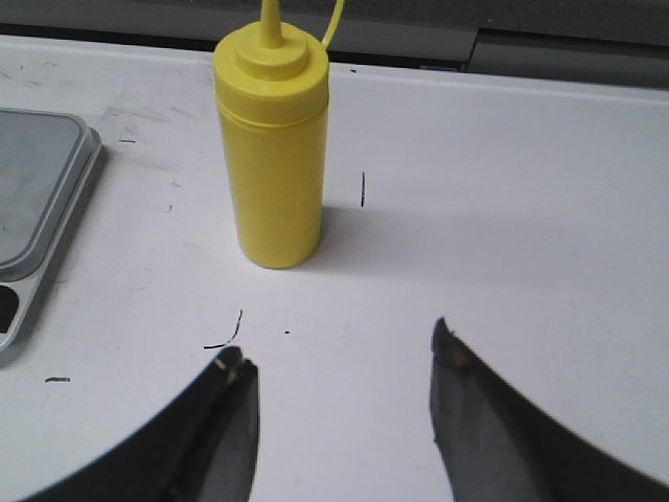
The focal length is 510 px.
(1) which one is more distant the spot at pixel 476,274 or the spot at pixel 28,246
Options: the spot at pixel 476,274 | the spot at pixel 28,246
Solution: the spot at pixel 476,274
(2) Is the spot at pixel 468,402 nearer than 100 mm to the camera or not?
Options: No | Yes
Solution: Yes
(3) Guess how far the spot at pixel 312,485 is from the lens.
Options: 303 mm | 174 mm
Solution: 303 mm
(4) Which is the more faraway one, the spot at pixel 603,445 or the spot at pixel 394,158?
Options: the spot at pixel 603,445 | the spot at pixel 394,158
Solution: the spot at pixel 394,158
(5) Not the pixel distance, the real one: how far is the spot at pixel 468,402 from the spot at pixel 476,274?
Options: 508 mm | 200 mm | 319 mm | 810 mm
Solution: 319 mm
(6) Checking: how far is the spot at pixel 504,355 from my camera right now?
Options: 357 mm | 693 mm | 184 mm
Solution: 357 mm
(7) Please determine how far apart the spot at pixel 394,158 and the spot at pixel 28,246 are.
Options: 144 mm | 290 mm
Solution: 290 mm
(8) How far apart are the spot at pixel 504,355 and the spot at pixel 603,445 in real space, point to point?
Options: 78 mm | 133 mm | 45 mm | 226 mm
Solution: 78 mm
